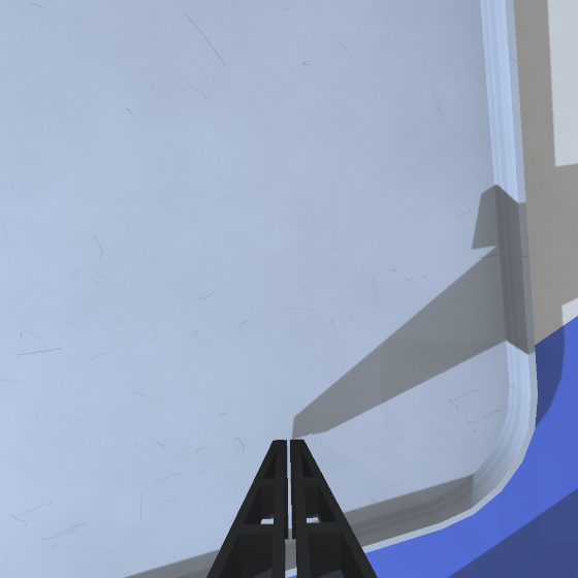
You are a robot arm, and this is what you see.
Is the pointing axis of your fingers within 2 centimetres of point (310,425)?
Yes
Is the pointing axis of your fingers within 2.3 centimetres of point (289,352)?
No
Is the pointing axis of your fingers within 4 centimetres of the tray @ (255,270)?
No
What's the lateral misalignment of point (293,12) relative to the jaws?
Right by 0.2 centimetres
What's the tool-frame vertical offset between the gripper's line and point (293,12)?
Up by 14.9 centimetres
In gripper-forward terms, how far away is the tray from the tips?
1.1 centimetres
